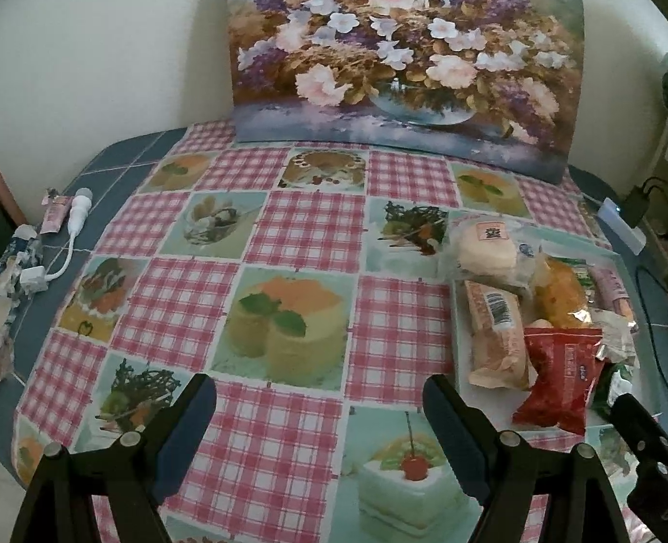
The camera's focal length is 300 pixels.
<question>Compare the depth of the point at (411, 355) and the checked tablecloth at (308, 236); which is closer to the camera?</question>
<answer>The point at (411, 355).</answer>
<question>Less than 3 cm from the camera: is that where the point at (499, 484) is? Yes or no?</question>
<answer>No.</answer>
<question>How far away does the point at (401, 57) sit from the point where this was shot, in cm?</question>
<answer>36 cm.</answer>
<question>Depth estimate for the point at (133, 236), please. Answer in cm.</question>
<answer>34 cm.</answer>
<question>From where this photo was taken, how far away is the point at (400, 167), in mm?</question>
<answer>415 mm.</answer>
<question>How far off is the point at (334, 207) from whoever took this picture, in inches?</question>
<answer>14 in.</answer>
